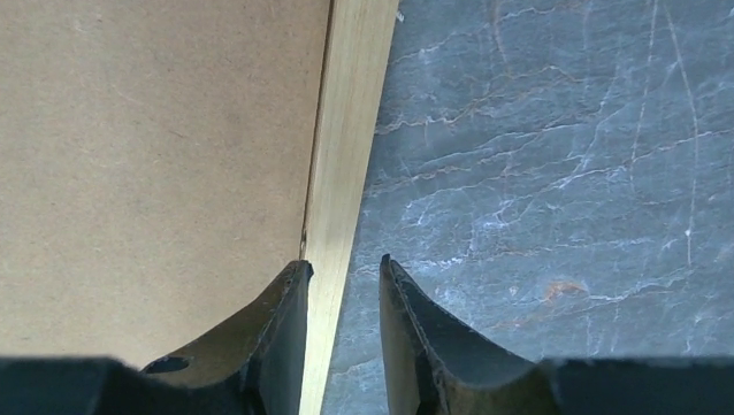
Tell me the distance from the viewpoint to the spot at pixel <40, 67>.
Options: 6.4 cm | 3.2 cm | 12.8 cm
12.8 cm
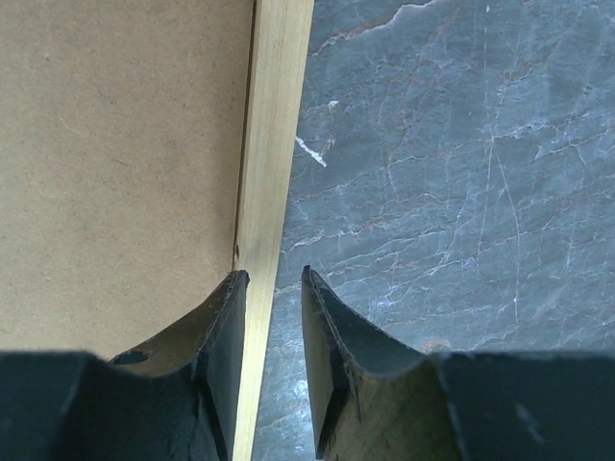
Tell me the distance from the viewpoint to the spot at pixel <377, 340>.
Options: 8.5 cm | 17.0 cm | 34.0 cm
8.5 cm
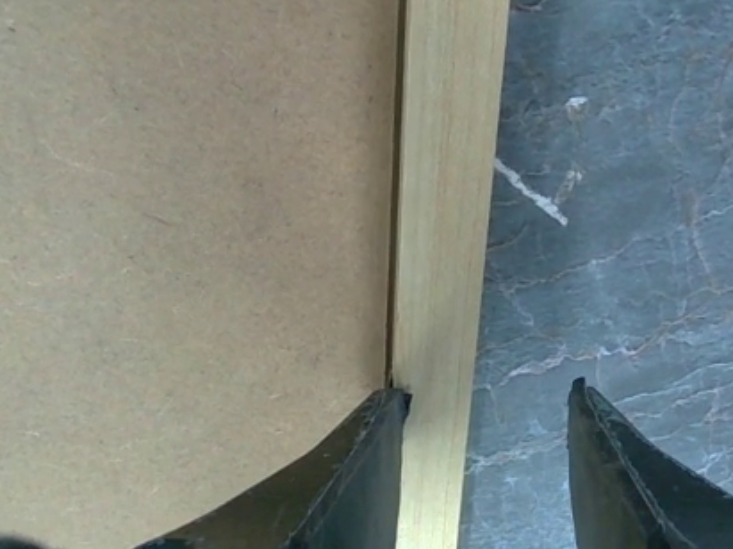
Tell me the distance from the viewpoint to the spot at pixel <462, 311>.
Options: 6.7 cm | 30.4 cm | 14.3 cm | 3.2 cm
14.3 cm
